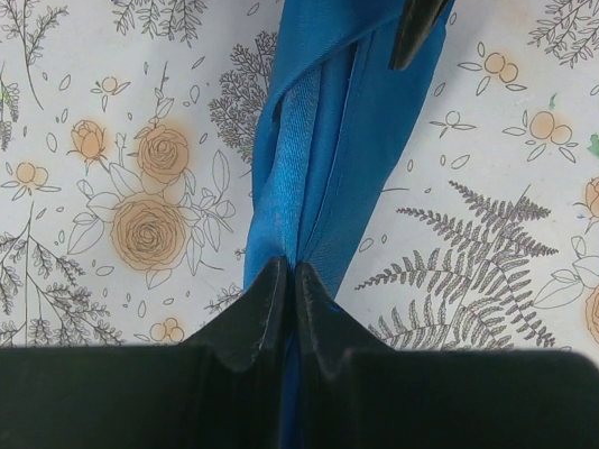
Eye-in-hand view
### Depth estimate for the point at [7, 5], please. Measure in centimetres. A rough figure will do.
22 centimetres

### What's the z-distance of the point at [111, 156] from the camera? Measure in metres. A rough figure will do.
0.22 metres

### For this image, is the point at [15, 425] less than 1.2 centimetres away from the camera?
no

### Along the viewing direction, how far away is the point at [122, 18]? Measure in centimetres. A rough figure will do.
21 centimetres

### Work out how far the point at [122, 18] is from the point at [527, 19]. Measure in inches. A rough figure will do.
8 inches

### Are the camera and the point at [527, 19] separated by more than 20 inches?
no

